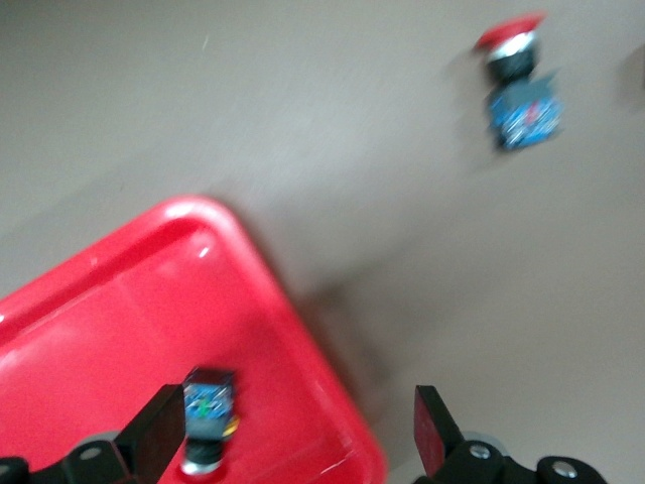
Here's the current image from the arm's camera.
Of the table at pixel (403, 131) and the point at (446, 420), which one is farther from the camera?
The table at pixel (403, 131), by depth.
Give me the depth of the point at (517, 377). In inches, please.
I'd estimate 12.5in.
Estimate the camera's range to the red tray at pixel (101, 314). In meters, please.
It's about 0.293m away.
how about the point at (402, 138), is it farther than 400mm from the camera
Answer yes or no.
No
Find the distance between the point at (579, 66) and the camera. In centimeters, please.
It's roughly 28.3cm from the lens.
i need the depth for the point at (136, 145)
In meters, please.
The point at (136, 145) sits about 0.278m away.
